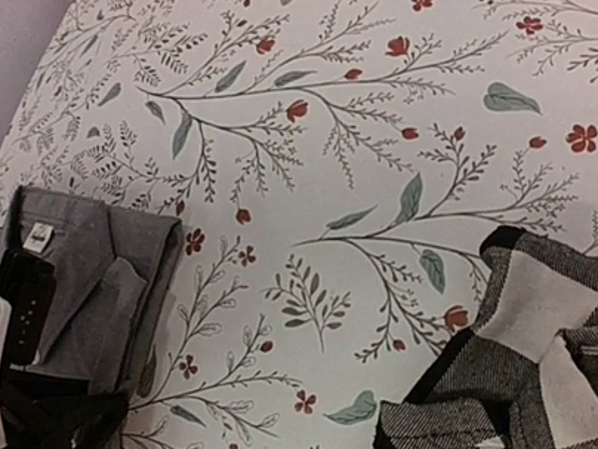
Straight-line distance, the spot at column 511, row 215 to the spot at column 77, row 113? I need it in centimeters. ~41.5 cm
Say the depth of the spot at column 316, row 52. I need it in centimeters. Looks like 32.6 cm.
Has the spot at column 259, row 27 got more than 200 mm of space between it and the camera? yes
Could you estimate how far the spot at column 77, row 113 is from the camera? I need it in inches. Roughly 18.3 in.
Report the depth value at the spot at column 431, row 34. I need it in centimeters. Roughly 28.5 cm.
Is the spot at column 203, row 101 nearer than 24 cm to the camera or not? no
